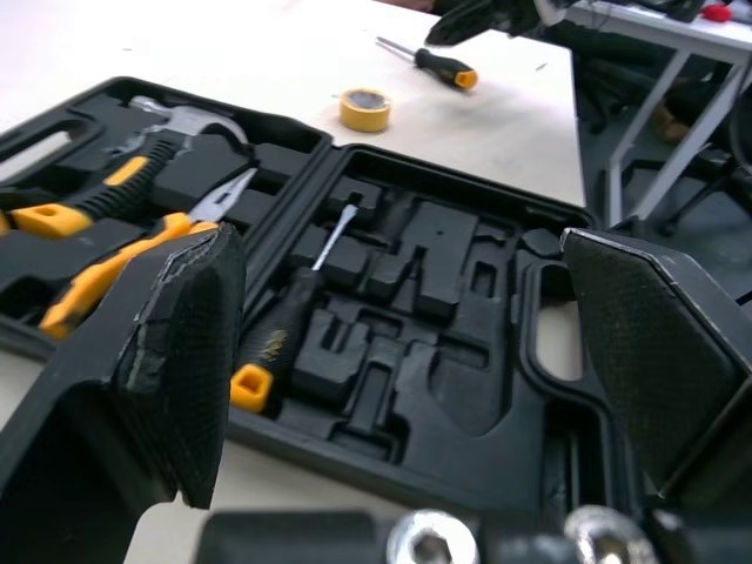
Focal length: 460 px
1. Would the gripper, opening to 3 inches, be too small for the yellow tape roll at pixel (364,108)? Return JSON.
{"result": false}
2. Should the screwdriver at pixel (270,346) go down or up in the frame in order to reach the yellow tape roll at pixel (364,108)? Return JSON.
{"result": "up"}
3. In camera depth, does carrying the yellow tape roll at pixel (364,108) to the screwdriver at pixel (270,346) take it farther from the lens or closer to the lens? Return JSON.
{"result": "closer"}
